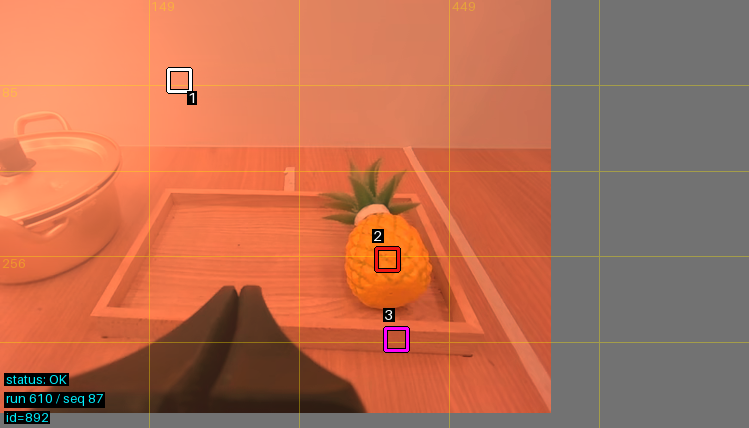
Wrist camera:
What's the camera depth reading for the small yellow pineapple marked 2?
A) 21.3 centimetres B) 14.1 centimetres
A

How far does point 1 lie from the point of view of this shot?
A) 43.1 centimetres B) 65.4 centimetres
A

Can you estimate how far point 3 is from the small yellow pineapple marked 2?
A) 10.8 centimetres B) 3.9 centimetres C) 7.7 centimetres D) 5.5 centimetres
D

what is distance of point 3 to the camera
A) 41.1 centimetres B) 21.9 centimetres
B

